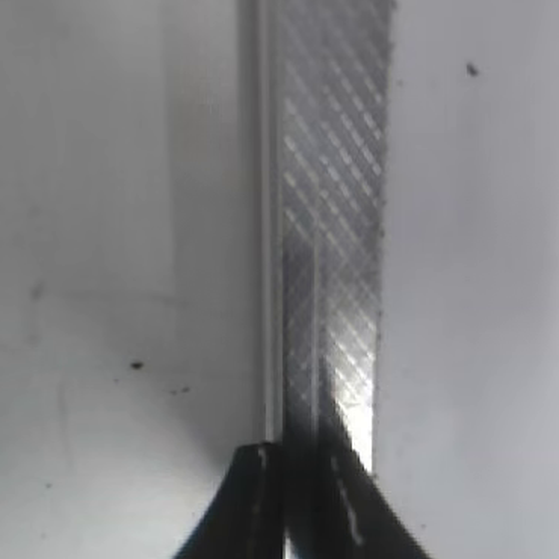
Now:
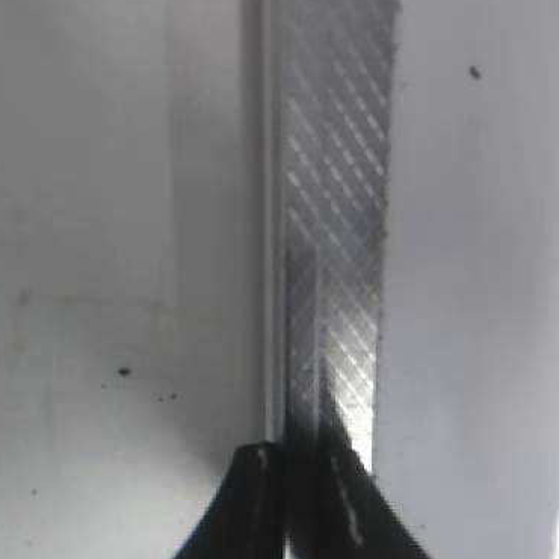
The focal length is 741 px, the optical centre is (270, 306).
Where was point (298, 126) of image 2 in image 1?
[297, 125]
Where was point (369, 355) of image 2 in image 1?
[368, 355]
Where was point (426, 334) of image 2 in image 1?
[429, 330]
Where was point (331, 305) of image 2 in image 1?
[329, 305]
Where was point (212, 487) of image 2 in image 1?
[214, 485]
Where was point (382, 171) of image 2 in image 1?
[380, 170]
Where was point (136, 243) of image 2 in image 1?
[142, 243]
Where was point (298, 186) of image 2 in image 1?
[295, 186]
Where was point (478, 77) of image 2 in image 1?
[475, 74]
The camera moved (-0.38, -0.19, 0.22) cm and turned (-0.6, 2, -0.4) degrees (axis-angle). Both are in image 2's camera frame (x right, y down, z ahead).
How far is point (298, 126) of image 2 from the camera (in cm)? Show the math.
Match in image 1: (297, 125)
Lens distortion: small
Without the rotation = (297, 125) rotated by (0.6, -2, 0.4) degrees = (272, 117)
Parallax in x = 272 − 298 = -26 px
Pixels from centre = 272 − 270 = 2 px
Depth = (focal length × move right − pixels from centre × move ahead) / parallax = (741 × (-0.38) − 2 × 0.22) / (-26) = (-281.58 − 0.44) / (-26) = -282.02 / (-26) = 10.8 cm
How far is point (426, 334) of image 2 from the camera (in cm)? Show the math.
Match in image 1: (429, 330)
Lens distortion: small
Without the rotation = (429, 330) rotated by (0.6, -2, 0.4) degrees = (402, 323)
Parallax in x = 402 − 426 = -24 px
Pixels from centre = 402 − 270 = 132 px
Depth = (focal length × move right − pixels from centre × move ahead) / parallax = (741 × (-0.38) − 132 × 0.22) / (-24) = (-281.58 − 29.04) / (-24) = -310.62 / (-24) = 12.9 cm
